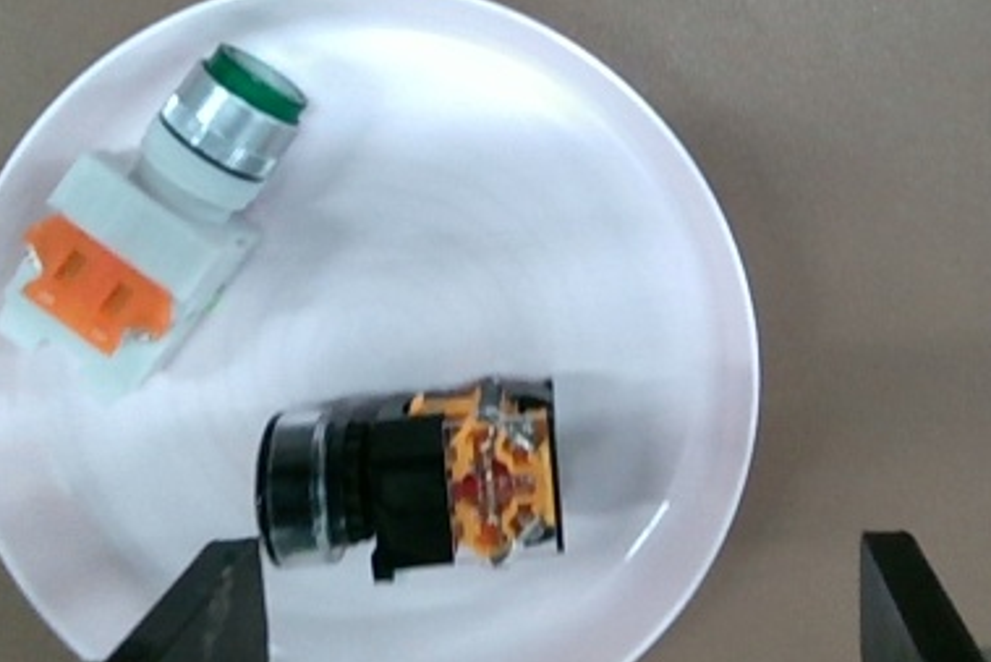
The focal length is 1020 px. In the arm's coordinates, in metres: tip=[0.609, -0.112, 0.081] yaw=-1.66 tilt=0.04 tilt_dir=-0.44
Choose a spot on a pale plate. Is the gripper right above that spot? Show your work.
Pale plate: pixel (649, 208)
Spot straight below the gripper: (575, 402)
Gap right in the picture ≈ 0.019 m
Gap up in the picture ≈ 0.048 m
Picture right, in the arm's axes = (cos(yaw), sin(yaw)) = (cos(-1.66), sin(-1.66)) = (-0.089, -0.996)
Picture up, in the arm's axes = (-sin(yaw), cos(yaw)) = (0.996, -0.089)
Move = gap right * picture right + gap up * picture up = 0.019 * (-0.089, -0.996) + 0.048 * (0.996, -0.089) = (0.046, -0.023) m
Target = tip + move = (0.609, -0.112) + (0.046, -0.023) = (0.655, -0.135) m
Distance to move = sqrt(0.046^2 + (-0.023)^2) = 0.051 m
Lined up (within 0.02 m)? 0.051 >= 0.02, so no
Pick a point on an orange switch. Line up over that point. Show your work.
Orange switch: pixel (414, 474)
Spot straight below the gripper: (575, 402)
Gap right in the picture ≈ -0.034 m
Gap up in the picture ≈ -0.008 m
Picture right, in the arm's axes = (cos(yaw), sin(yaw)) = (cos(-1.66), sin(-1.66)) = (-0.089, -0.996)
Picture up, in the arm's axes = (-sin(yaw), cos(yaw)) = (0.996, -0.089)
Move = gap right * picture right + gap up * picture up = -0.034 * (-0.089, -0.996) + (-0.008) * (0.996, -0.089) = (-0.005, 0.035) m
Target = tip + move = (0.609, -0.112) + (-0.005, 0.035) = (0.604, -0.077) m
Distance to move = sqrt((-0.005)^2 + 0.035^2) = 0.035 m
Lined up already (within 0.02 m)? 0.035 >= 0.02, so no
